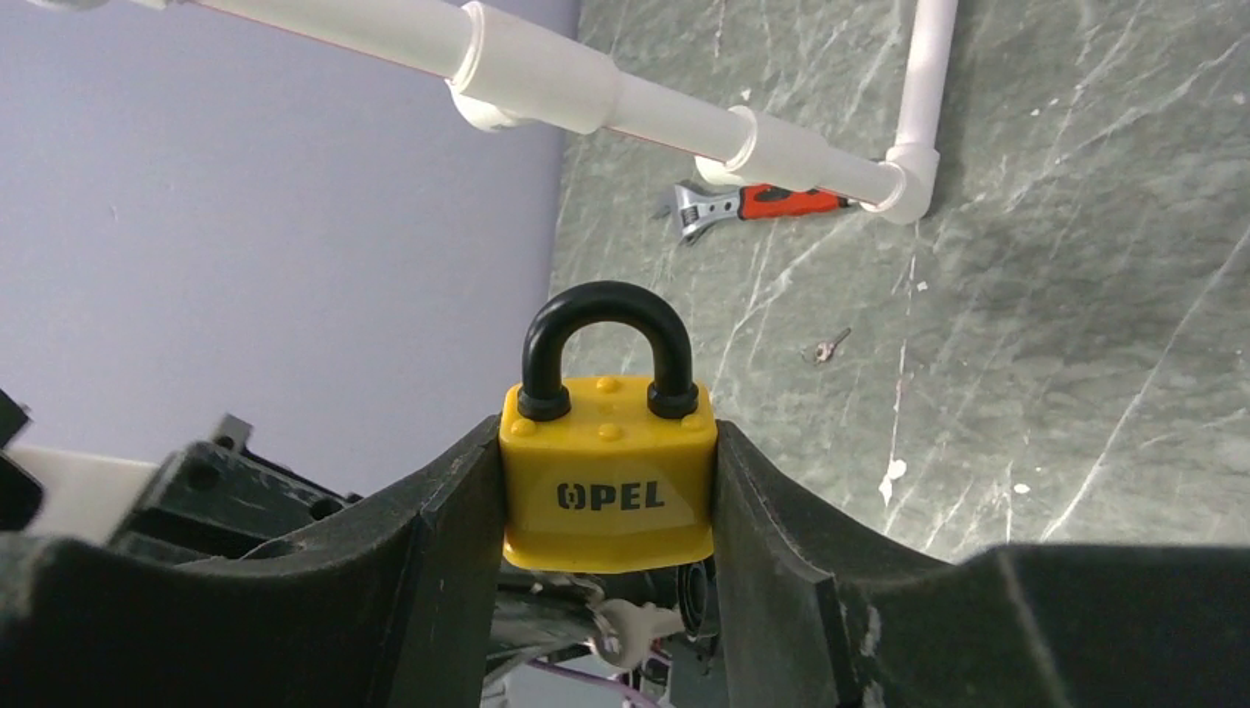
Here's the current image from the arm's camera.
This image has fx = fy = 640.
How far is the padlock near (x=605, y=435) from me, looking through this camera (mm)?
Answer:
125mm.
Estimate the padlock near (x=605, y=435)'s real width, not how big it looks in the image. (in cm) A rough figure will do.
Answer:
4cm.
